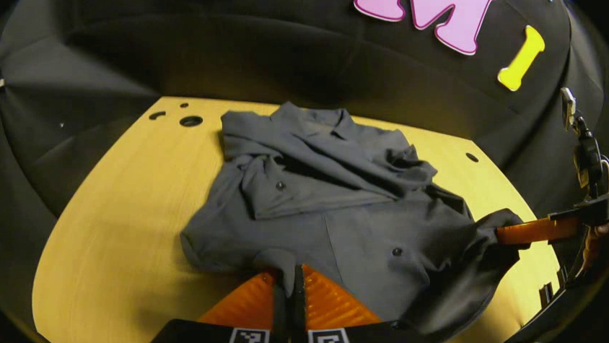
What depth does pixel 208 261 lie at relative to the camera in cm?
22.9

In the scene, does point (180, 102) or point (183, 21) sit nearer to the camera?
point (183, 21)

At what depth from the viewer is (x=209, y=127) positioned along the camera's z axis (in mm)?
463

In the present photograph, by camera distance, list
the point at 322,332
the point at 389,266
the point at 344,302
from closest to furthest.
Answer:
the point at 322,332 → the point at 344,302 → the point at 389,266

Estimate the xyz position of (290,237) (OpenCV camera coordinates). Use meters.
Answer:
(-0.017, 0.096, 0.287)

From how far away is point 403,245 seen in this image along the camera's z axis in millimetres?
294

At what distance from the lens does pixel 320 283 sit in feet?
0.402

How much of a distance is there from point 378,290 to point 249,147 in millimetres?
295

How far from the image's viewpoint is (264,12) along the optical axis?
340mm

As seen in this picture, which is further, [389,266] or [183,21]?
[183,21]

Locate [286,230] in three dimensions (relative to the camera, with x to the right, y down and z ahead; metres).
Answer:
(-0.023, 0.089, 0.294)

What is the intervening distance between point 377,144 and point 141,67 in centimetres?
60.0

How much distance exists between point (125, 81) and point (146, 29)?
18.1 centimetres

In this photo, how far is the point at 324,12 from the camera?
34.9 cm

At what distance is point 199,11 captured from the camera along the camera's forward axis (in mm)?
312

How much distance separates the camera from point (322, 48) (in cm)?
42.2

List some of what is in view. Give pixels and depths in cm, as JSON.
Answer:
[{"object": "wooden table", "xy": [118, 263], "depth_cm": 19.5}]

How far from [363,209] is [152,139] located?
1.407ft
